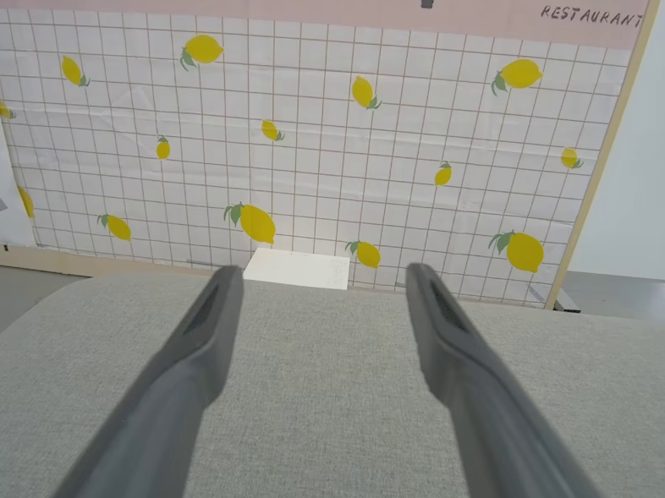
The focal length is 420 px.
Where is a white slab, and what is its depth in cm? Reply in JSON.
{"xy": [277, 265], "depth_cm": 87.7}
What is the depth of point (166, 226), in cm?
95.0
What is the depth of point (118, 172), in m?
0.905
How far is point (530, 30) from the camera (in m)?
0.693
